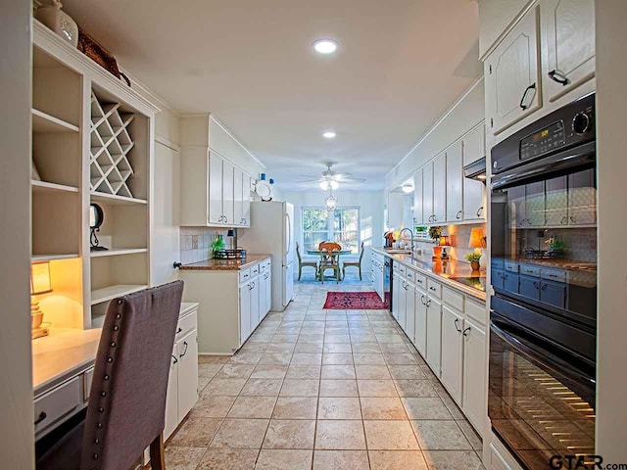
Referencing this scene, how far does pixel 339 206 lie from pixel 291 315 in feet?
17.6

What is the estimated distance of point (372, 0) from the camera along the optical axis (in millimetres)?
1854

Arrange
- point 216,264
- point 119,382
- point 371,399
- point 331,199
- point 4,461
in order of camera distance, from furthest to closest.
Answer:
point 331,199 → point 216,264 → point 371,399 → point 119,382 → point 4,461

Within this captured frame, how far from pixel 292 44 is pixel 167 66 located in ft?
3.26

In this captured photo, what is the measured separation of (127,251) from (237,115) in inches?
82.9

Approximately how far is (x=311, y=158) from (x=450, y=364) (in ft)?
13.4

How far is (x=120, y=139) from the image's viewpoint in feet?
7.48

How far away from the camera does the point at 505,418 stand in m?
1.63

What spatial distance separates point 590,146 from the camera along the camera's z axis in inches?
40.6

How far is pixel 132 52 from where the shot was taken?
7.82ft

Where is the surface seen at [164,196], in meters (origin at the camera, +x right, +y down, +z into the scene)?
(-1.44, -0.37, 3.38)

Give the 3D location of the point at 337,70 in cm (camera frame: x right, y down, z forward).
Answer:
(18, -125, 265)

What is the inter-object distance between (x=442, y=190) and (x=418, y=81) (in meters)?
1.39

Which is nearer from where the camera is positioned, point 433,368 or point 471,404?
point 471,404

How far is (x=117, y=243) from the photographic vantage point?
2383mm

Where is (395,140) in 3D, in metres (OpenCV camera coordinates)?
(1.11, -1.28, 4.75)

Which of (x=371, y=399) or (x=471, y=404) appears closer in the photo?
(x=471, y=404)

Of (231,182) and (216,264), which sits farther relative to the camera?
(231,182)

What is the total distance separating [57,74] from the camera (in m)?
1.71

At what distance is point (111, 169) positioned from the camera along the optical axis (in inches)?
81.4

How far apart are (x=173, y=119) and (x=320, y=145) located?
206 cm

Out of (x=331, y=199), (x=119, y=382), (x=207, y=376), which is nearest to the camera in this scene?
(x=119, y=382)

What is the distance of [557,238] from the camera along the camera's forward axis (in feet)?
4.18
